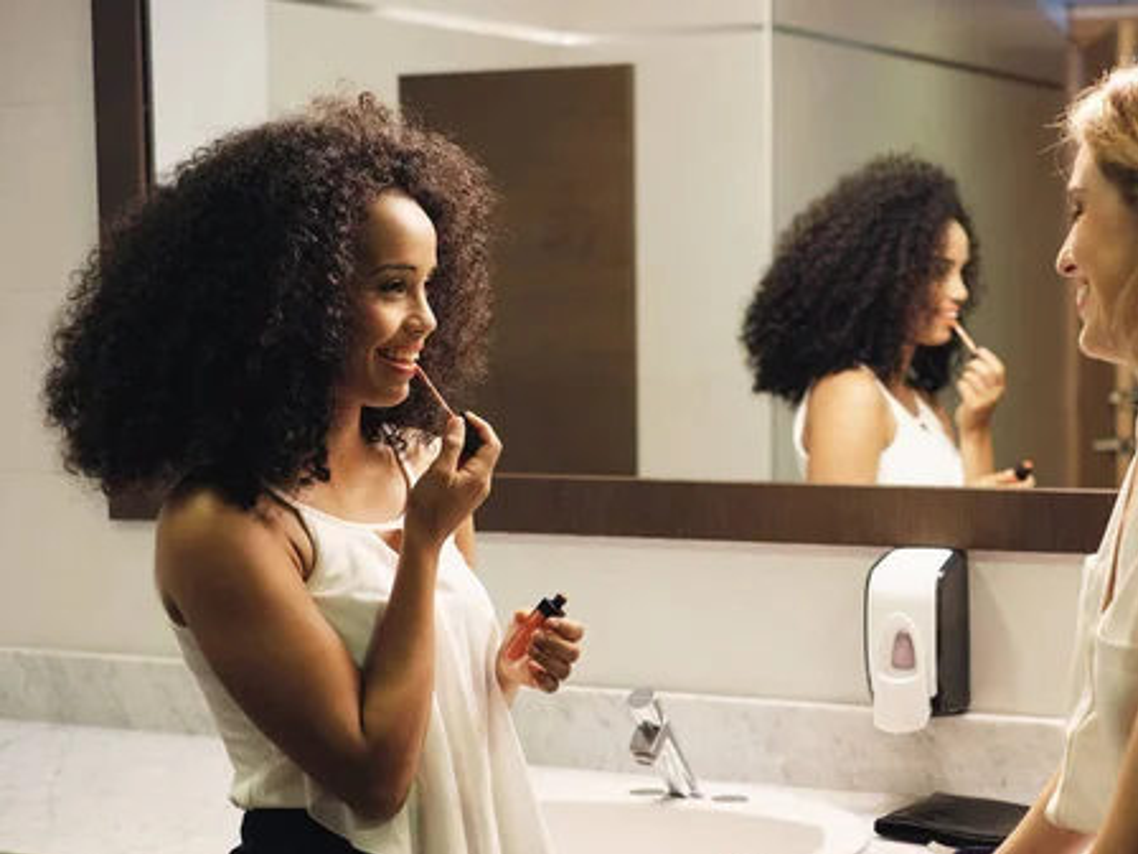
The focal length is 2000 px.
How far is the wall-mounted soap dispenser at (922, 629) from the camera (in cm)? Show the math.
Opposite edges: (914, 547), (914, 733)
Physical size ≈ 19.6 cm
Size in pixels = 733 − 547 = 186 px
Distance from the camera = focal length × physical size ÷ size in pixels = 2000 × 19.6 ÷ 186 = 210.8 cm
